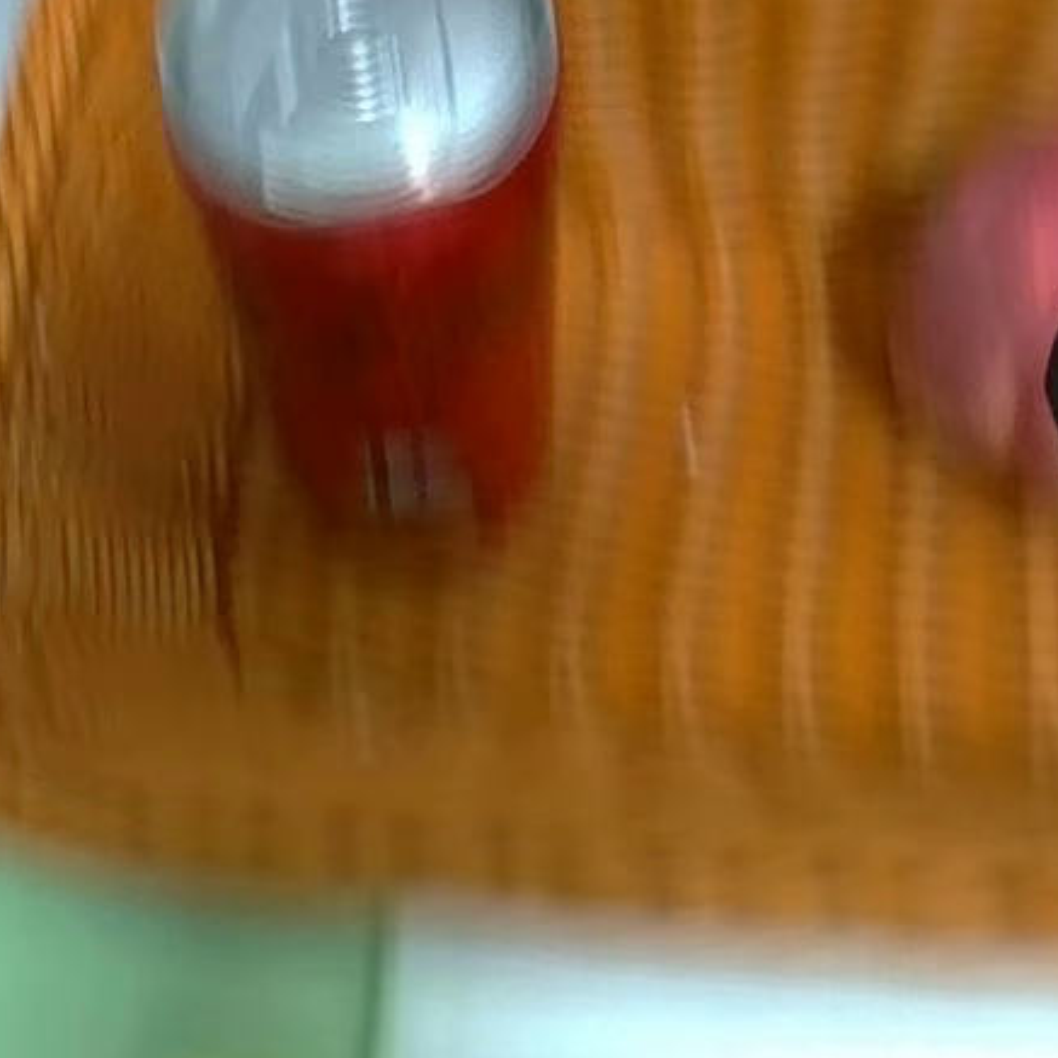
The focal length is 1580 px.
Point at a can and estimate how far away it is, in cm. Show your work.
Location: (354, 10)
Edge pixels: (187, 190), (553, 190)
Size in the image = 553 - 187 = 366 px
True size ~ 5.7 cm
Distance = focal length * true size / size in the image = 1580 * 5.7 / 366 = 24.6 cm
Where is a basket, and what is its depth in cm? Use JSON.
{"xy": [754, 700], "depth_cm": 32.4}
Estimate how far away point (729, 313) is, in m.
0.362
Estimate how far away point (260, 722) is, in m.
0.304
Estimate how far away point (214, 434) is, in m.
0.355
